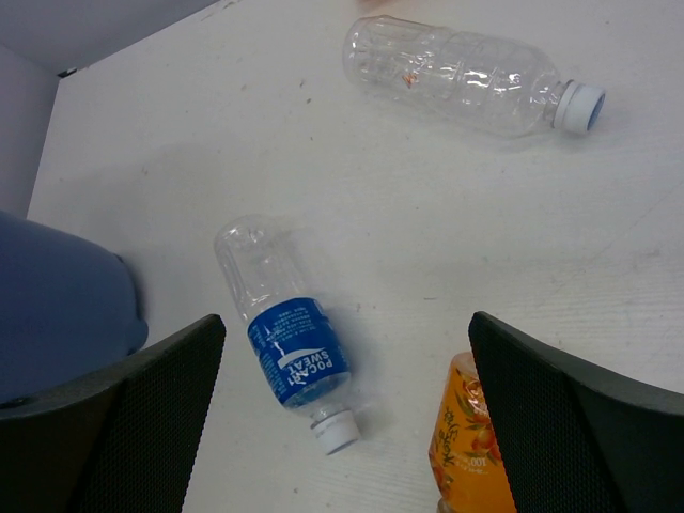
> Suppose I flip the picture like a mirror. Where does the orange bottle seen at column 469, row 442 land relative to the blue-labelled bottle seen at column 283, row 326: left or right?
left
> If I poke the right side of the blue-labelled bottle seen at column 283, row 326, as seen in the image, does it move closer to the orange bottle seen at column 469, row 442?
no
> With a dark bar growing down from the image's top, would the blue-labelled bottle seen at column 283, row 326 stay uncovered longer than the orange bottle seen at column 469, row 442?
no
